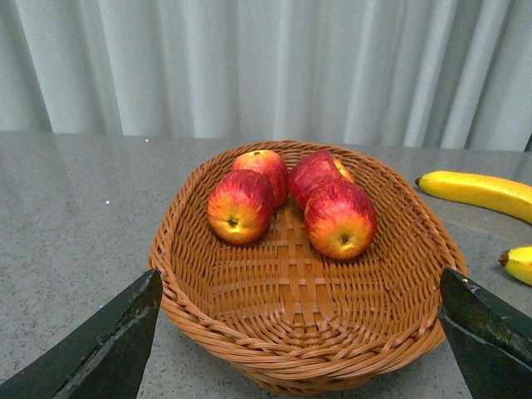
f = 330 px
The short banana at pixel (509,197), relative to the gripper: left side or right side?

right

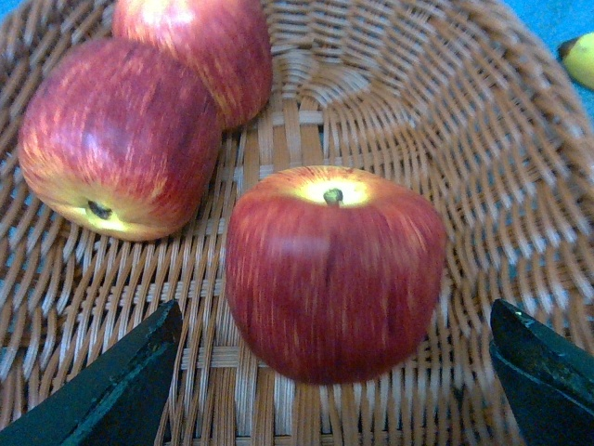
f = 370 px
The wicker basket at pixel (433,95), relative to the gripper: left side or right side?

right

